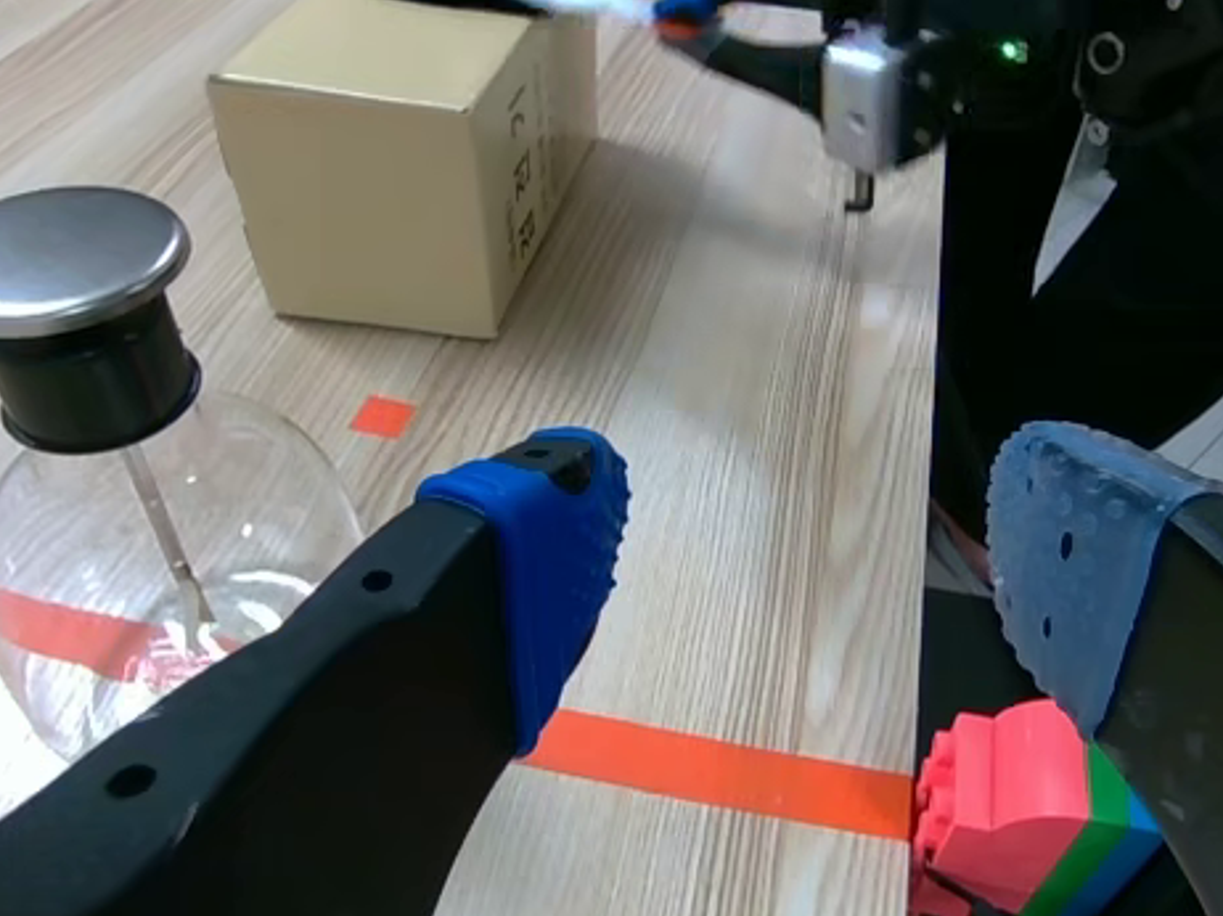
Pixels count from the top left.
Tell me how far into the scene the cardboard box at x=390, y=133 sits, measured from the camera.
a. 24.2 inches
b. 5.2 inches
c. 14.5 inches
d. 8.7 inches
c
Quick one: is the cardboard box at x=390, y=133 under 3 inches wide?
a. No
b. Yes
a
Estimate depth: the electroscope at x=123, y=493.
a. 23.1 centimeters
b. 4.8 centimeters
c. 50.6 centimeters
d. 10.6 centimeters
a
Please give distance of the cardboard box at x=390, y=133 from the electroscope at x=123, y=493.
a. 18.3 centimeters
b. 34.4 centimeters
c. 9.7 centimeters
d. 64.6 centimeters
a
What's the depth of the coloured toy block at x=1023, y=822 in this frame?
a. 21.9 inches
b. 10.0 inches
b
